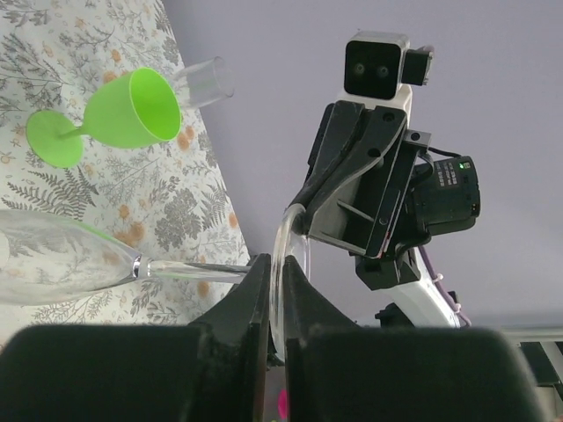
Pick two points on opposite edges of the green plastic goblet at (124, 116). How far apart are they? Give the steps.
Real size ≈ 18.5 cm
Edges: (36, 154), (174, 95)
Size in pixels = sqrt((174 - 36)^2 + (154 - 95)^2) = 150 px
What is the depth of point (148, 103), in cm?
42.0
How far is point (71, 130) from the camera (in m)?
0.46
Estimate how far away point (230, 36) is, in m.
0.76
